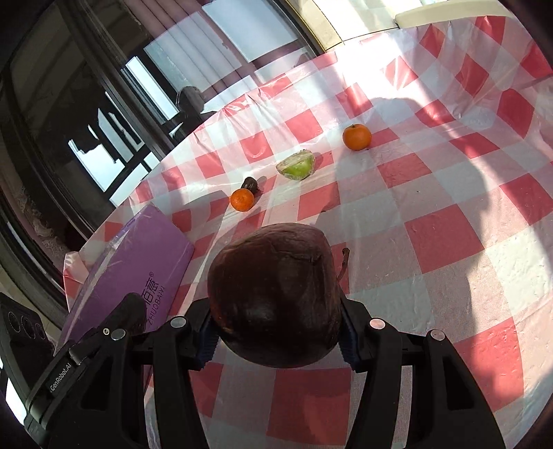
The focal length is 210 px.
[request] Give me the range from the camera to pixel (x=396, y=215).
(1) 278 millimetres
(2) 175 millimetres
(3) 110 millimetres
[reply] (2)
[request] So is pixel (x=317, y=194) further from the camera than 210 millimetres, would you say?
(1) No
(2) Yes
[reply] (2)
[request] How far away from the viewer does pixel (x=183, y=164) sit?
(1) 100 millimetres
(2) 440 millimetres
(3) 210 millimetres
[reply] (2)
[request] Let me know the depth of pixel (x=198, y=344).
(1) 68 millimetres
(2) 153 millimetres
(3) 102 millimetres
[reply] (1)
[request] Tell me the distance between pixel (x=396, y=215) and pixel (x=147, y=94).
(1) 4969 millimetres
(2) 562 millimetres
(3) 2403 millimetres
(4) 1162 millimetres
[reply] (3)
